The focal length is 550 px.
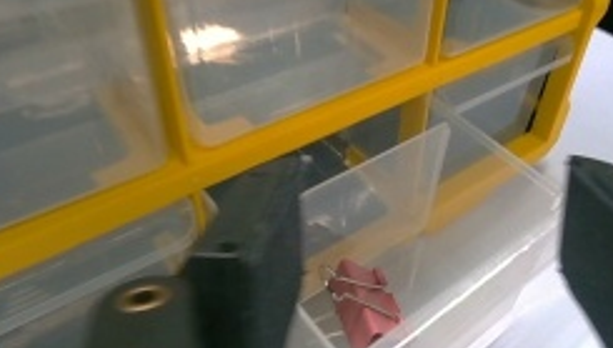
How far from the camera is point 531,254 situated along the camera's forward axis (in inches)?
7.65

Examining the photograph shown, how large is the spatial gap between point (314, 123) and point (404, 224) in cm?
9.1

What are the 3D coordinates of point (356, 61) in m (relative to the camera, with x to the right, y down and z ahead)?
(0.021, -0.046, 0.221)

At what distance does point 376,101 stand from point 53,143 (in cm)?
12.6

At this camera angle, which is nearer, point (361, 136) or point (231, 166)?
point (231, 166)

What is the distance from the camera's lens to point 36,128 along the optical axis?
165 mm

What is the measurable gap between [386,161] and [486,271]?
7.4cm

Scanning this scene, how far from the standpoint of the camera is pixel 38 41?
15.1 cm

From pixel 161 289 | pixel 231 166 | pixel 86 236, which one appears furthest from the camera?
pixel 231 166

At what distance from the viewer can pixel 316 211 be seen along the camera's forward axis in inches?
9.05

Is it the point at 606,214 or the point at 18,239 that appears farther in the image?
the point at 18,239

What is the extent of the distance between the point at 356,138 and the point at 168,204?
0.10 m

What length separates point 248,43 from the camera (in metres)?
0.18

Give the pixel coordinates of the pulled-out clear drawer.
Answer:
[434,254]

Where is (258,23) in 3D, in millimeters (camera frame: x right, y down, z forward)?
(-15, -50, 183)

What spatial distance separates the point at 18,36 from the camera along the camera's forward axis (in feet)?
0.48

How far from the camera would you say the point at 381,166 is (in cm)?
23.8

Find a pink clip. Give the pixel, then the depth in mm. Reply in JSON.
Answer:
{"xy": [366, 304], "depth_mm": 249}

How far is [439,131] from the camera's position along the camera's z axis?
24.8cm
